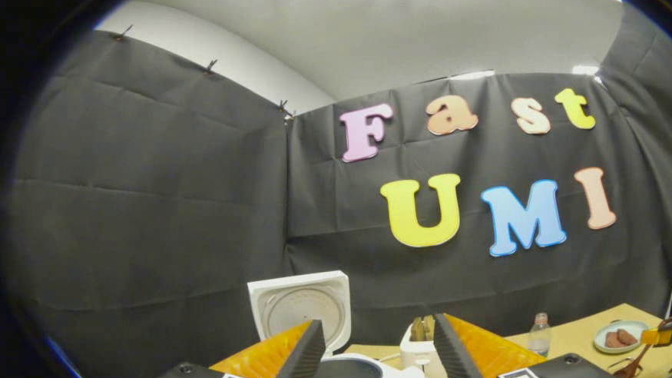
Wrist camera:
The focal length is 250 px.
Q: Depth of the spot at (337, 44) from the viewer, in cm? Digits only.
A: 229.8
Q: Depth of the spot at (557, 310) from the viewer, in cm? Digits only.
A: 54.8
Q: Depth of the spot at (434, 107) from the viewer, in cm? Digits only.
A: 109.8
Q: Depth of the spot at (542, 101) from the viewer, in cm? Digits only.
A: 81.7
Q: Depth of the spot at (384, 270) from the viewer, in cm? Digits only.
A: 95.0
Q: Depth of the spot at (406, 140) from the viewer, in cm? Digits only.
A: 111.2
